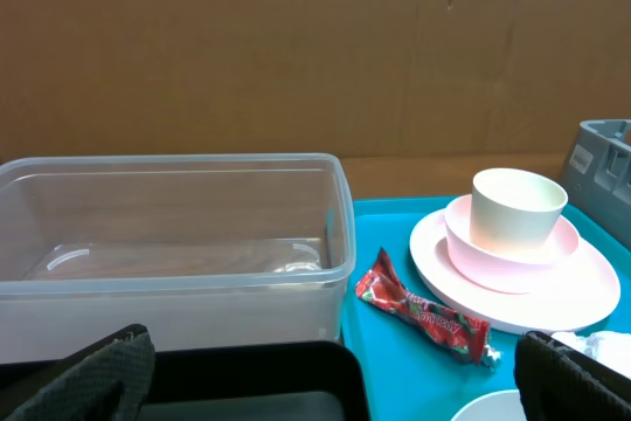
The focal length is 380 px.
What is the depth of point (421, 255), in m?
0.360
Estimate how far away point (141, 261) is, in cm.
38.4
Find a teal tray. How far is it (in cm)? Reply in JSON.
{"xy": [422, 386], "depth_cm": 26.5}
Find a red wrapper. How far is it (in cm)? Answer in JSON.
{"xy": [458, 331], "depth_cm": 27.2}
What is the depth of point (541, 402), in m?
0.085
